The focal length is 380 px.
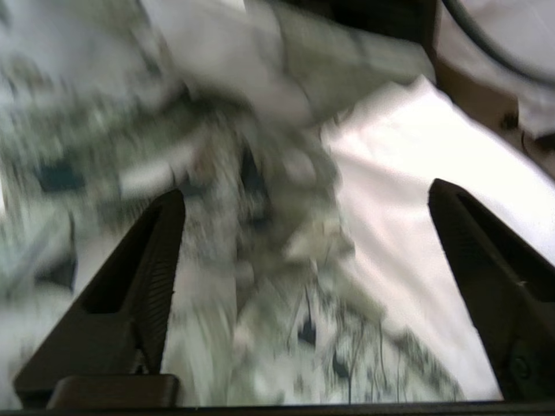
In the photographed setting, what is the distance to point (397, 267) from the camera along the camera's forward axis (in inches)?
14.01

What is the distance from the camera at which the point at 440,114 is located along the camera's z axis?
446mm

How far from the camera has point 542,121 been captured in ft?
2.99

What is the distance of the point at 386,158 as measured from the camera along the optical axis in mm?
401

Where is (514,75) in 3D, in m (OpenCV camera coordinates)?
(0.531, -0.297, 0.844)

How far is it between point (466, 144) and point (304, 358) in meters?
0.29

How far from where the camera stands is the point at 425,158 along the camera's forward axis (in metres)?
0.41

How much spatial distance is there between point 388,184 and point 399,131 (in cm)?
7.4

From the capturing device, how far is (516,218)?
38.4 cm

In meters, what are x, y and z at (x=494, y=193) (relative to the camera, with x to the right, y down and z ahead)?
(0.225, -0.015, 0.390)

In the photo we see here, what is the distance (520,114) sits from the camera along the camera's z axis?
925mm

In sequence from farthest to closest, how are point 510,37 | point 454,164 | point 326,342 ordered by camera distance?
point 510,37
point 454,164
point 326,342

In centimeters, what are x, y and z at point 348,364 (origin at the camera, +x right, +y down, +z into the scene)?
(5.9, 13.0, 31.0)

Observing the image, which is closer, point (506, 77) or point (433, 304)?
point (433, 304)

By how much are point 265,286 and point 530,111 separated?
89.5cm

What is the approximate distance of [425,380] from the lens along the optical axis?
0.32 meters

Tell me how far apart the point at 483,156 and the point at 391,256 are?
167 millimetres

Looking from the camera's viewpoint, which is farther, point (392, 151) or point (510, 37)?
point (510, 37)

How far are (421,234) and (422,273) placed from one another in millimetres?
38

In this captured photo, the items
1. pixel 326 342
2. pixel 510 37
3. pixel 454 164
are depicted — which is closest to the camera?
pixel 326 342

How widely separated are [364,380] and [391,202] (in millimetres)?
170

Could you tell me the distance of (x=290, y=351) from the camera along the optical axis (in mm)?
306
